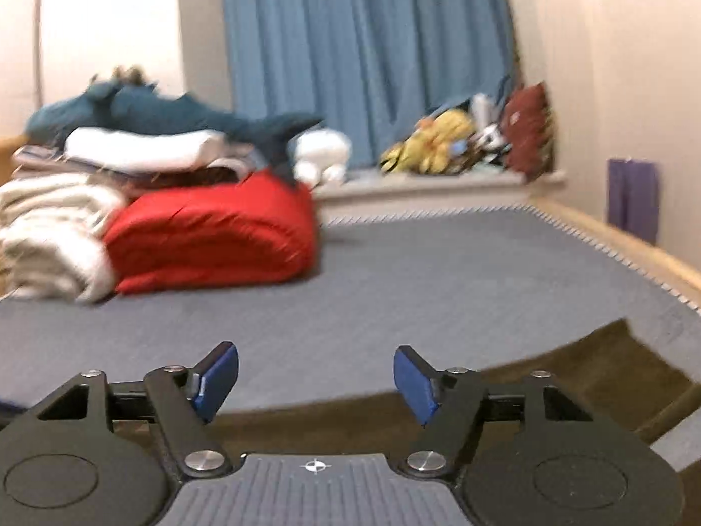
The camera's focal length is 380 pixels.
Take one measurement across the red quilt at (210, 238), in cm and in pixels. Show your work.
True span ≈ 26.5 cm
Edge pixels: (201, 187), (220, 285)
Span in pixels = sqrt((220 - 201)^2 + (285 - 187)^2) = 100 px
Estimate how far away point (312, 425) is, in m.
0.43
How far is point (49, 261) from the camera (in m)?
0.95
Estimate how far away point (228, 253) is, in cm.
90.9
